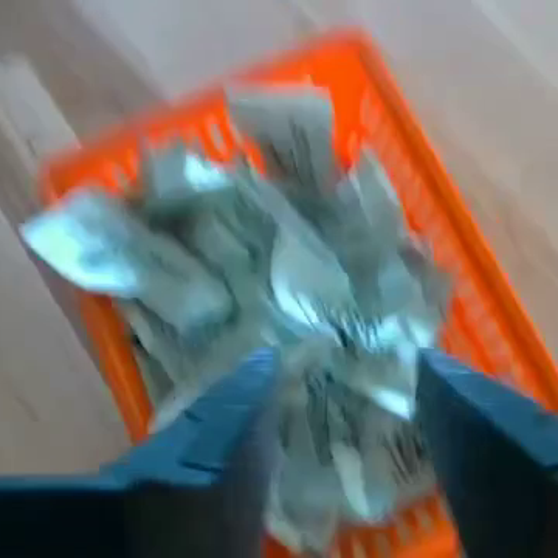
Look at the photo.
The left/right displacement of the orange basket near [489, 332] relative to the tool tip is 45 mm to the right.
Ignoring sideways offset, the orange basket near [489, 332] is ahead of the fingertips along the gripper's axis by 42 mm.
